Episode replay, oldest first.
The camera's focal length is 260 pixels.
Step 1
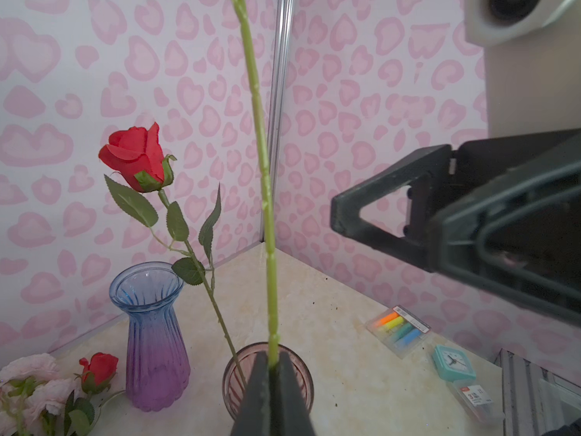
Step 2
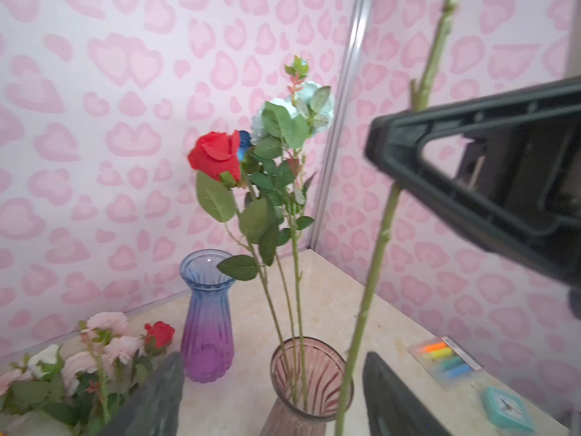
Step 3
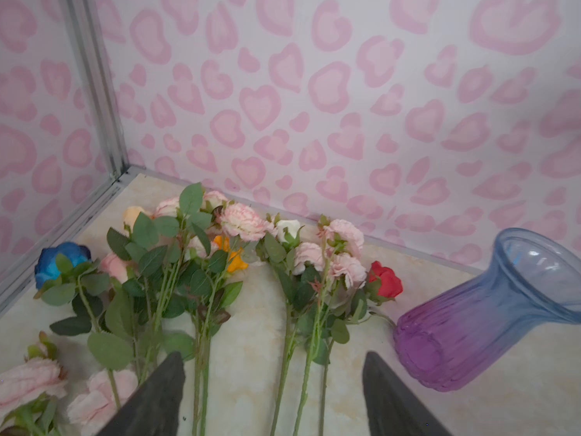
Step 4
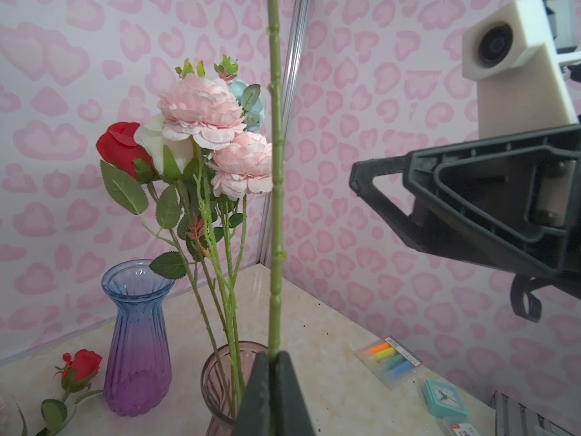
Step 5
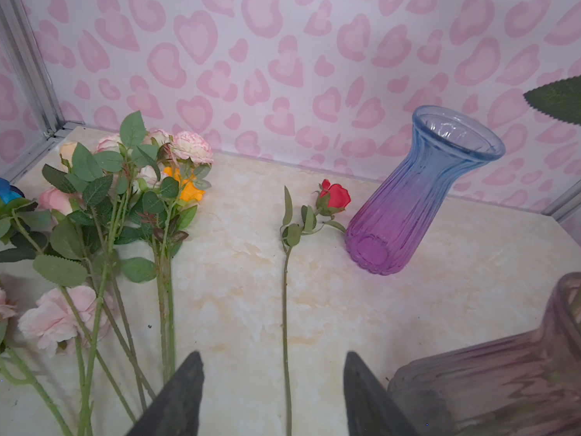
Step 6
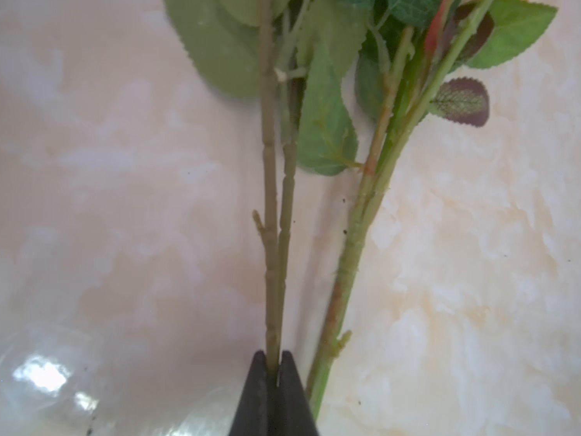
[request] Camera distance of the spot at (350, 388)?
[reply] 12 centimetres
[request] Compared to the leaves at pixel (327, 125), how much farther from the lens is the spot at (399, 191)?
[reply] 3 centimetres
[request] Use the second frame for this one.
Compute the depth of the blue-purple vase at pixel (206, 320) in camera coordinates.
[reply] 43 centimetres
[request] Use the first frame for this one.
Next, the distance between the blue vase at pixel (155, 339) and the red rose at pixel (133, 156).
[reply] 28 centimetres
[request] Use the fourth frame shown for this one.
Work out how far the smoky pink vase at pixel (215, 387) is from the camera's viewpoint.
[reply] 28 centimetres
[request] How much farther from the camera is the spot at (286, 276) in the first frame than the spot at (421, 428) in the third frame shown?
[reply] 73 centimetres
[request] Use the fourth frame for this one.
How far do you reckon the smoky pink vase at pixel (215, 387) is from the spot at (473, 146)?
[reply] 30 centimetres
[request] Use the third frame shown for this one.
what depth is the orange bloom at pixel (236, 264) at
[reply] 41 centimetres
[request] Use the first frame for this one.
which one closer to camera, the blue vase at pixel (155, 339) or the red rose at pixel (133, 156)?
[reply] the red rose
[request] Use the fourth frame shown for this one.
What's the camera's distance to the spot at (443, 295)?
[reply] 69 centimetres
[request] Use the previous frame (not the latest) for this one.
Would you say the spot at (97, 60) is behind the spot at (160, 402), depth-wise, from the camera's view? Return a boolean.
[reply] true
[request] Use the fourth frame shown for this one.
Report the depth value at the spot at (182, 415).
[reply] 43 centimetres
